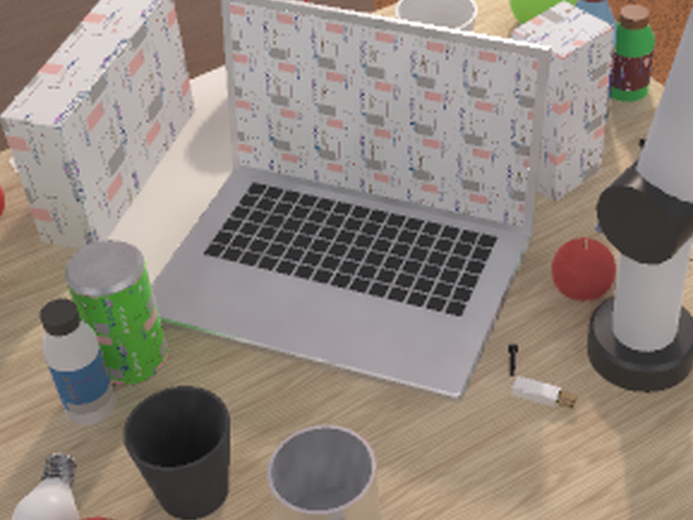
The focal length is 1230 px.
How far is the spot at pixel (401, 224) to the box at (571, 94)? Looks like 0.21 meters.
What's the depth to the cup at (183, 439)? About 1.02 meters from the camera.
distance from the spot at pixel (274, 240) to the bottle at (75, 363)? Looks like 0.26 meters.
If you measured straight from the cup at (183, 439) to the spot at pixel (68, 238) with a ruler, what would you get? About 0.30 meters apart.
